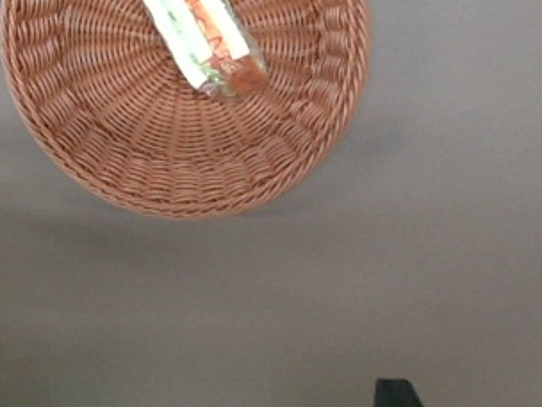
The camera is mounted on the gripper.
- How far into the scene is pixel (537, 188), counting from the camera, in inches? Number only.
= 25.6
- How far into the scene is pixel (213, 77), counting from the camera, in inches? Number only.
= 18.6
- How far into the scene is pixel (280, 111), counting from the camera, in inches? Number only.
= 23.6
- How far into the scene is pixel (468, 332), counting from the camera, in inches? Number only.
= 27.4
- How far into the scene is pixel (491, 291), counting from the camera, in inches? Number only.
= 26.9
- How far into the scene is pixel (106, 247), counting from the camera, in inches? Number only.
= 25.7
